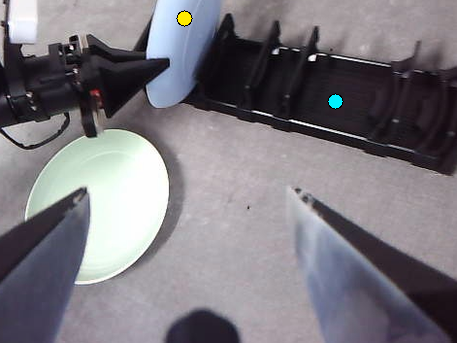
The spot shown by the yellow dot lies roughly 14.3 in from the fingertips.
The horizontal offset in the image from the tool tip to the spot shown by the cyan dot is 6.8 in to the right.
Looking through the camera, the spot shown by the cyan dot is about 21.5 in away.
